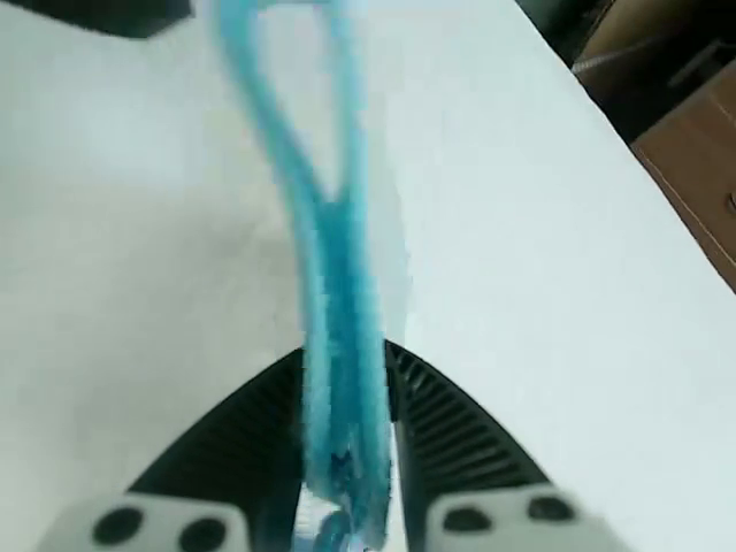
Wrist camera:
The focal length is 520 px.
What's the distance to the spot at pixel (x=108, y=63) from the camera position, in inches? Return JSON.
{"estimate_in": 13.5}
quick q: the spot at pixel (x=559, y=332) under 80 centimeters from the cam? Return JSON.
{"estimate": true}
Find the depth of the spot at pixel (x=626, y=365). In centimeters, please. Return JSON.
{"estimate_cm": 36.7}
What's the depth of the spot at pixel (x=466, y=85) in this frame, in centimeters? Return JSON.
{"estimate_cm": 42.9}
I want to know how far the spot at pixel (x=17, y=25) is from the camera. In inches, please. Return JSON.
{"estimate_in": 13.1}
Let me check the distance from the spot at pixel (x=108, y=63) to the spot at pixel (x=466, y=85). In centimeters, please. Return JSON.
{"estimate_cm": 26.6}
